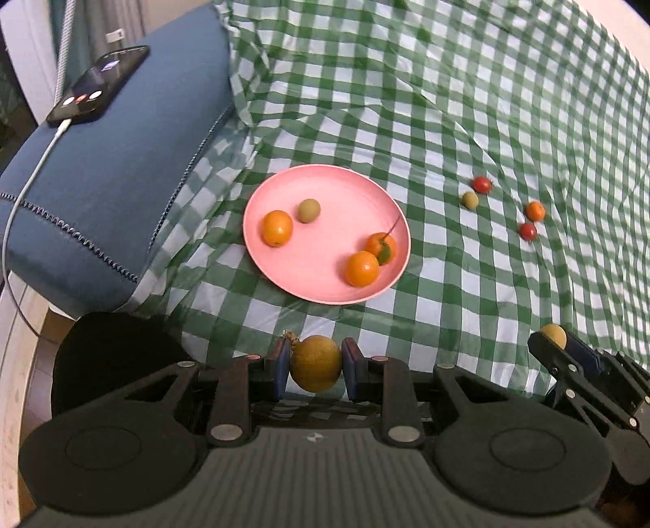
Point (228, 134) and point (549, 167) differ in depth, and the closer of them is point (228, 134).
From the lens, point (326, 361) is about 131 mm away.
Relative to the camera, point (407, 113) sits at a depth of 504 mm.
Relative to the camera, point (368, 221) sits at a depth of 374 mm.
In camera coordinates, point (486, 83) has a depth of 479 mm.
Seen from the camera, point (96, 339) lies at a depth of 211 mm.
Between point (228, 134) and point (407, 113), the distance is 336 mm.
